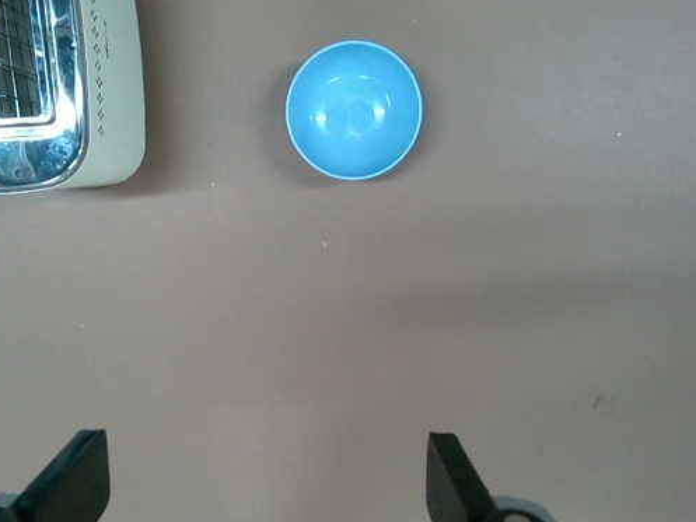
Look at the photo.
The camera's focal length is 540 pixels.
> Width across the blue bowl, please. Use inches.
Looks like 5.4 in.
